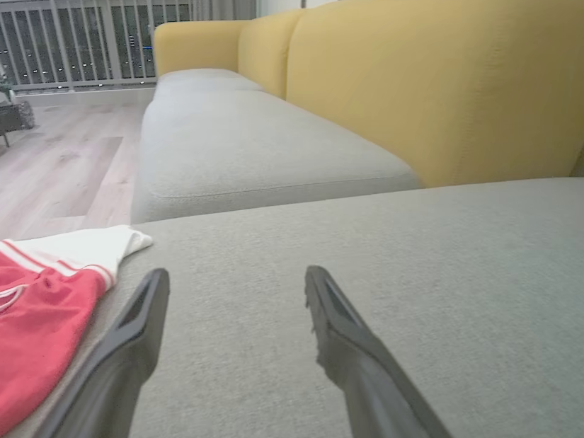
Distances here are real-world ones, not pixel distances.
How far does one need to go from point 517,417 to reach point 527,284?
0.459ft

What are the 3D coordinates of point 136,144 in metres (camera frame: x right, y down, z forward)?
(-0.966, -0.468, 2.076)

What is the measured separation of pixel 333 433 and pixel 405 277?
0.158 metres

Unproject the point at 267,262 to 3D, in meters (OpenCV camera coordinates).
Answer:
(-0.023, 0.041, 0.318)

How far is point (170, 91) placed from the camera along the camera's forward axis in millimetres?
1606

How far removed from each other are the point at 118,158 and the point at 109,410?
6.684 feet

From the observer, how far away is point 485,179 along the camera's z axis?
735mm

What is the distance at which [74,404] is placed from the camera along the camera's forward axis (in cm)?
5.4

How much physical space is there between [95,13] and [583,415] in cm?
420.7

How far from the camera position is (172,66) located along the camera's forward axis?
8.659ft

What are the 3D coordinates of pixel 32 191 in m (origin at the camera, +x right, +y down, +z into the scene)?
(-1.153, -0.132, 1.387)

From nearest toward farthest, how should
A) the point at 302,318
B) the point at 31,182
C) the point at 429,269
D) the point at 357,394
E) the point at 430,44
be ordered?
the point at 357,394 < the point at 302,318 < the point at 429,269 < the point at 430,44 < the point at 31,182

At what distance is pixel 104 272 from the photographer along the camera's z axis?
26.5 centimetres

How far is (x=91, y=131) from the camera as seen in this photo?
7.831ft

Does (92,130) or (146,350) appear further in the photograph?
(92,130)

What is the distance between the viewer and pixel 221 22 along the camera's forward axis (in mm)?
2671

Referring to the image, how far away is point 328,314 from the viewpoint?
0.279 ft

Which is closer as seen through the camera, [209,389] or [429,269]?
[209,389]

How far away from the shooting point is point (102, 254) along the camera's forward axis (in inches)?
11.70

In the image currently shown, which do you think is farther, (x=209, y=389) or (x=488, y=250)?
(x=488, y=250)

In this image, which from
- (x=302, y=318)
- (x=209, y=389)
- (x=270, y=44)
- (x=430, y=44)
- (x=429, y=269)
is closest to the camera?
(x=209, y=389)

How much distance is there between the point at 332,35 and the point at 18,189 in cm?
144.2

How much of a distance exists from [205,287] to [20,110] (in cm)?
299.6
